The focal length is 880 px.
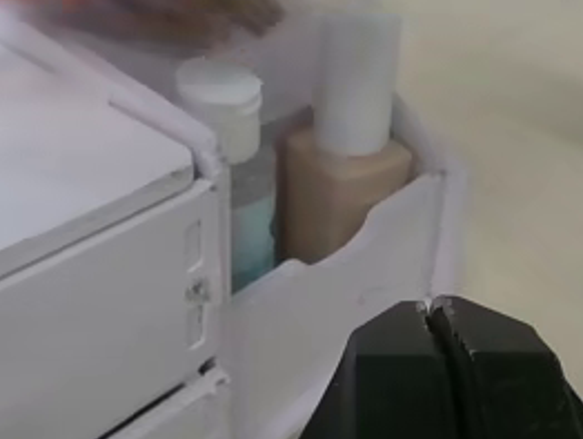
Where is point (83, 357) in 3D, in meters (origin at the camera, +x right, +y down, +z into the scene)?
(-0.043, 0.028, 0.183)

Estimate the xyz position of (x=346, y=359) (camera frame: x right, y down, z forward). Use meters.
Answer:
(0.005, 0.012, 0.078)

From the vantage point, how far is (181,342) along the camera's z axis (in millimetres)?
205

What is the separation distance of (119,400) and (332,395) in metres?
0.132

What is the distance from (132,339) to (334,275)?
0.281 ft

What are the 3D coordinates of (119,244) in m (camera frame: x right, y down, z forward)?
(-0.034, 0.005, 0.178)

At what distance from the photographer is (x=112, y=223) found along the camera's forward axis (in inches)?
6.98

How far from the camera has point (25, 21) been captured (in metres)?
0.228

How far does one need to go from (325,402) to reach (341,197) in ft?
0.679

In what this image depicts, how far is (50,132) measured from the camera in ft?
0.636

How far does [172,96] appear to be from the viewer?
0.755ft

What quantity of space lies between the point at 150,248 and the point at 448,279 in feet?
0.506

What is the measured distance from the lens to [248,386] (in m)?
0.248

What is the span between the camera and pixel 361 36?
256mm

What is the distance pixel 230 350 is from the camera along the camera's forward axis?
22.6cm

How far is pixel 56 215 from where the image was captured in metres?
0.169
